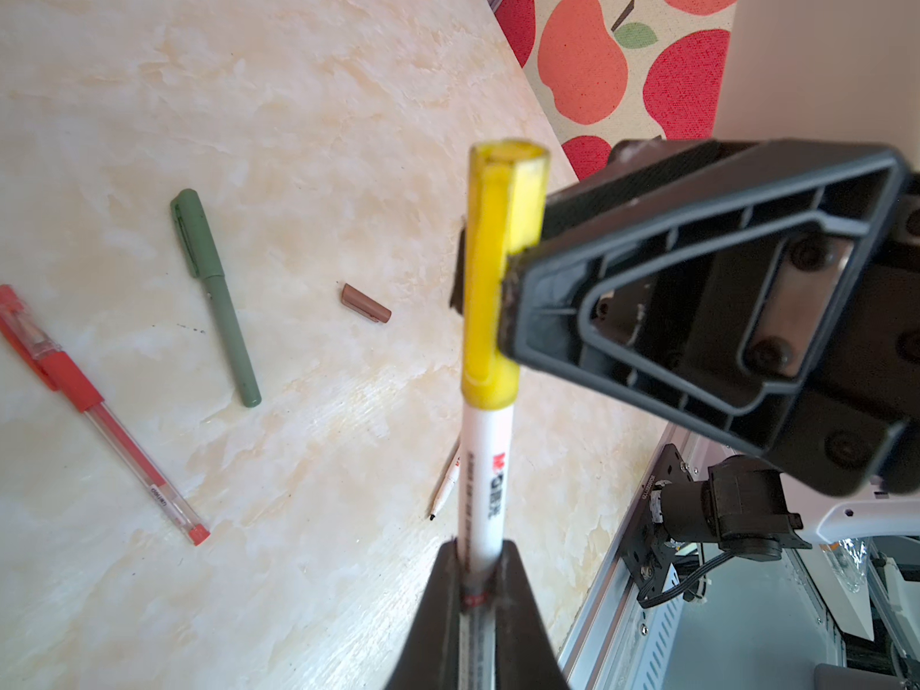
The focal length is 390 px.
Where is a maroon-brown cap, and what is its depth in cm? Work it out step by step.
Position in the image: (366, 303)
Endpoints: (341, 291), (388, 321)
Apparent size = √((388 - 341)² + (321 - 291)²) = 56 px
Actual size ≈ 4.2 cm
Distance from the camera = focal length · actual size / apparent size = 390 · 4.2 / 56 = 29.2 cm
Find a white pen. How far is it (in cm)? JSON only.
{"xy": [485, 472], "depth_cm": 7.2}
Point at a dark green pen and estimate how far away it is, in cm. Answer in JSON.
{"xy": [218, 299], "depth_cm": 24.2}
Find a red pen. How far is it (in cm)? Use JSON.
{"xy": [87, 400], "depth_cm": 19.3}
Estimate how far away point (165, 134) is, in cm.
26.1
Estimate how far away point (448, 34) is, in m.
0.535
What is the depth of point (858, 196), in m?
0.074
